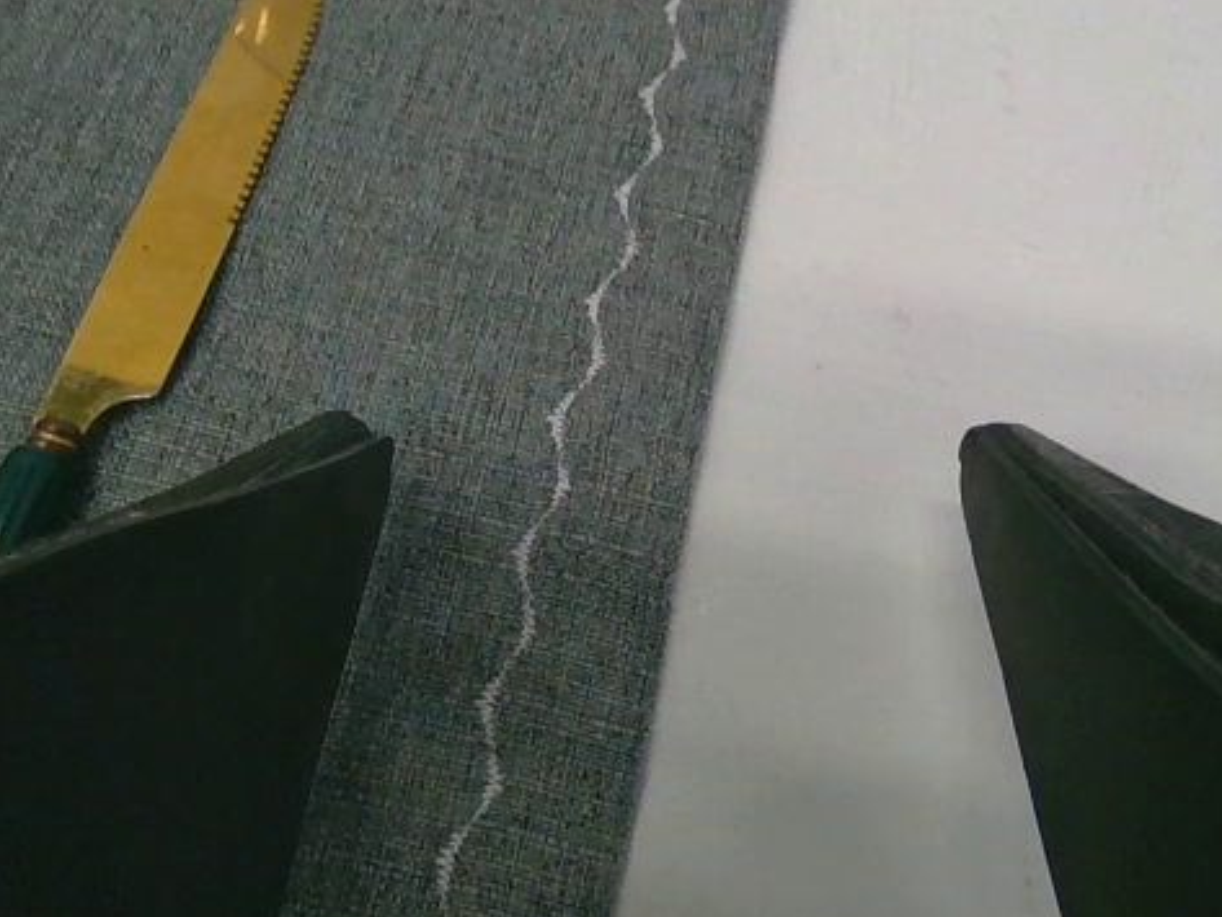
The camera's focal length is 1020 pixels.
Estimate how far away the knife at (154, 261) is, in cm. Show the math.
True size ≈ 1.7 cm
Opposite edges: (119, 243), (206, 288)
Apparent size = √((206 − 119)² + (288 − 243)²) = 98 px
Depth = focal length × true size ÷ apparent size = 1020 × 1.7 ÷ 98 = 17.7 cm
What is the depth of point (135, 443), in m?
0.161
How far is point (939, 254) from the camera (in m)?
0.191
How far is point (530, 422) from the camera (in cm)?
17.0
